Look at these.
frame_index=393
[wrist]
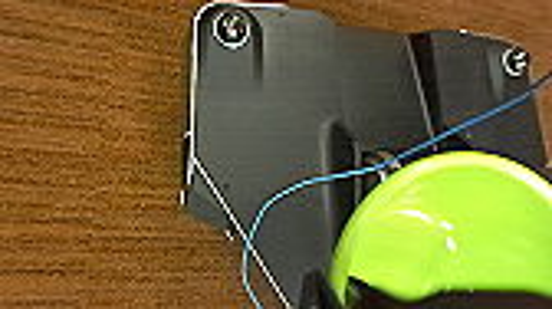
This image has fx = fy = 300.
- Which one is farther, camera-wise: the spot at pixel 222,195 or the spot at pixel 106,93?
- It would be the spot at pixel 106,93.
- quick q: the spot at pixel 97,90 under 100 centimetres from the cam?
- yes
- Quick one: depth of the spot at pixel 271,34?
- It's about 46.7 centimetres away.
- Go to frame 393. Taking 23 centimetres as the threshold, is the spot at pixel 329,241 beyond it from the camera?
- yes
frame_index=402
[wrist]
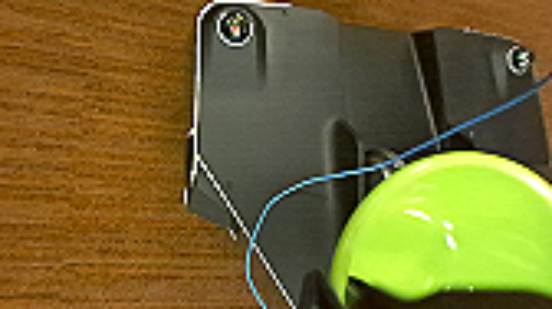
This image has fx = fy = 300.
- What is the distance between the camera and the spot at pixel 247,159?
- 41.6 centimetres, roughly.
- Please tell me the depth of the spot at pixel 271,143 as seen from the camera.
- The depth is 42.8 centimetres.
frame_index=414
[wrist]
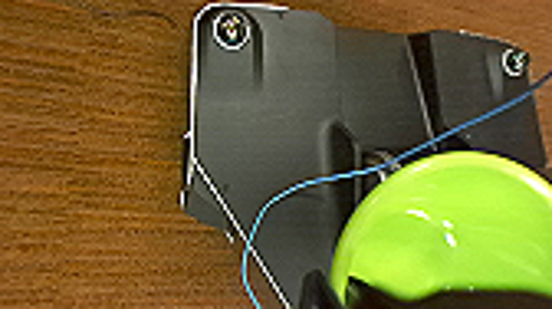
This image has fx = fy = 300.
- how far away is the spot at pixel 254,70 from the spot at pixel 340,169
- 19.4 centimetres
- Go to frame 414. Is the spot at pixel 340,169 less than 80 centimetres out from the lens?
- yes
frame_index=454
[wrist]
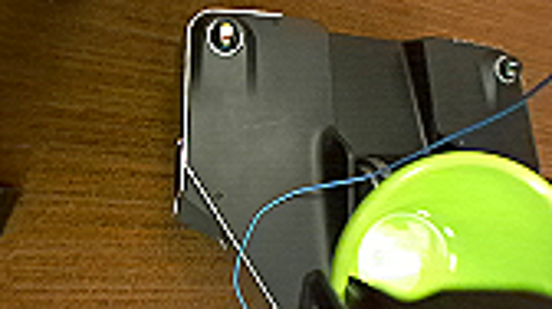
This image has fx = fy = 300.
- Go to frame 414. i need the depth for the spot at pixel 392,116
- About 53.1 centimetres from the camera.
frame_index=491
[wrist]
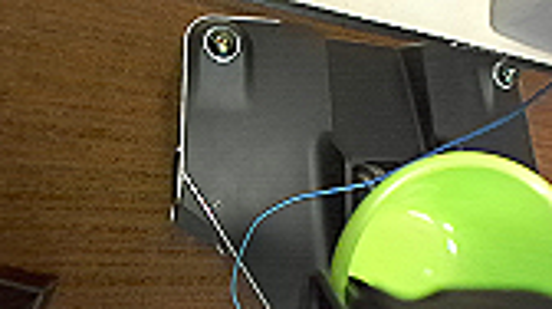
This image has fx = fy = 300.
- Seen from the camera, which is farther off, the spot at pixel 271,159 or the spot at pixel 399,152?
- That would be the spot at pixel 399,152.
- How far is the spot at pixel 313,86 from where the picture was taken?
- Roughly 47.0 centimetres from the viewpoint.
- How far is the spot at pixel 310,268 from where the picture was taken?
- That's 40.0 centimetres.
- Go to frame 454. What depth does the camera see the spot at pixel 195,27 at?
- The spot at pixel 195,27 sits about 44.3 centimetres away.
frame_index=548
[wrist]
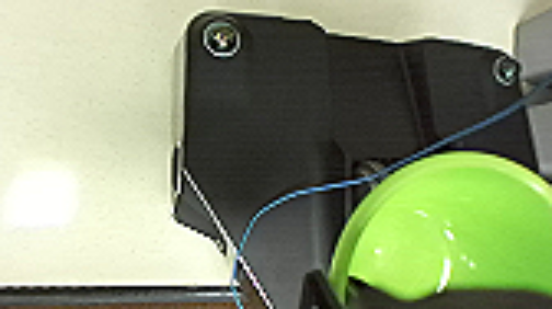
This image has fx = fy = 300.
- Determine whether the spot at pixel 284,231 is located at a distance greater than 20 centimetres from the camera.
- yes
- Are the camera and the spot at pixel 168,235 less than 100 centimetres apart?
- yes
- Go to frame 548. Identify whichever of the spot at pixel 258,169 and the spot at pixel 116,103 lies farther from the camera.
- The spot at pixel 116,103 is the farther one.
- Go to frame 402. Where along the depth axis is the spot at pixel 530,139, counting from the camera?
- That's 55.9 centimetres.
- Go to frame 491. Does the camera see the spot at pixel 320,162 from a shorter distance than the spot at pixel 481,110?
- yes
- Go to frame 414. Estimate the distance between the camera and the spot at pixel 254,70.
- Looks like 45.0 centimetres.
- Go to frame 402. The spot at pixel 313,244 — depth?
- Close to 40.6 centimetres.
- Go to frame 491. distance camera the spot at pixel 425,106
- The depth is 53.8 centimetres.
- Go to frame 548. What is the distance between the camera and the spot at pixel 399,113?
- About 54.1 centimetres from the camera.
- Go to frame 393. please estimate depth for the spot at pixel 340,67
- 53.5 centimetres.
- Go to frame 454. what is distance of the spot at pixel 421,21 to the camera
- Roughly 77.1 centimetres from the viewpoint.
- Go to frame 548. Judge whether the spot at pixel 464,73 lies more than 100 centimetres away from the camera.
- no
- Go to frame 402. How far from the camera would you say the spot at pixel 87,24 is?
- Looks like 62.1 centimetres.
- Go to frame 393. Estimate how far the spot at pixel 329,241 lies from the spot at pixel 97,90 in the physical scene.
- Approximately 54.1 centimetres.
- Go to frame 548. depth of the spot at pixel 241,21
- I'd say 45.8 centimetres.
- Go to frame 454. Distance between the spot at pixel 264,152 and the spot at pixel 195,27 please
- About 21.3 centimetres apart.
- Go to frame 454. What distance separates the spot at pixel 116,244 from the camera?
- Its depth is about 60.6 centimetres.
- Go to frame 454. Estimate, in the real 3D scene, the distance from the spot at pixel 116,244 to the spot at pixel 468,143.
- It comes to 70.3 centimetres.
